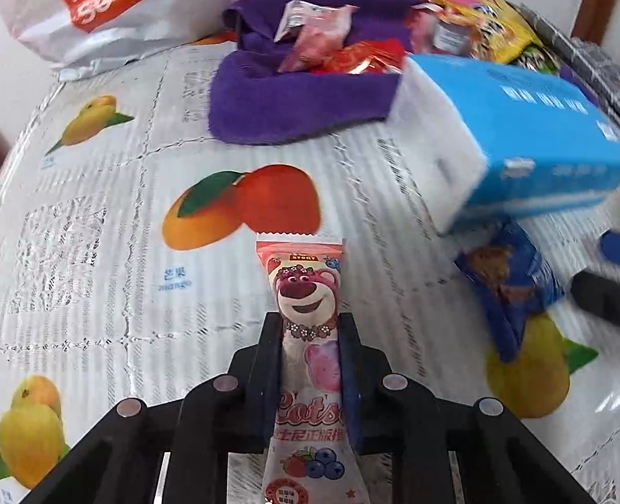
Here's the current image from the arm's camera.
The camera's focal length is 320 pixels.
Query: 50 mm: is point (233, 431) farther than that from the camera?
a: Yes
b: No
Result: a
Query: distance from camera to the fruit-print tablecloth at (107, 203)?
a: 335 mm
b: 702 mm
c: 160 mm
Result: c
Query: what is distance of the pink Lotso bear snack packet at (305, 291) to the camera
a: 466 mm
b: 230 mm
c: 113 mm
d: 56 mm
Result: c
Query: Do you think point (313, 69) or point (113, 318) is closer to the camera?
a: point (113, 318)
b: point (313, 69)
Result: a
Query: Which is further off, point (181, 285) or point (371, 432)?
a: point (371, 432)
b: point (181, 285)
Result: b
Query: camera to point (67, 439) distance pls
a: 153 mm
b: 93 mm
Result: b
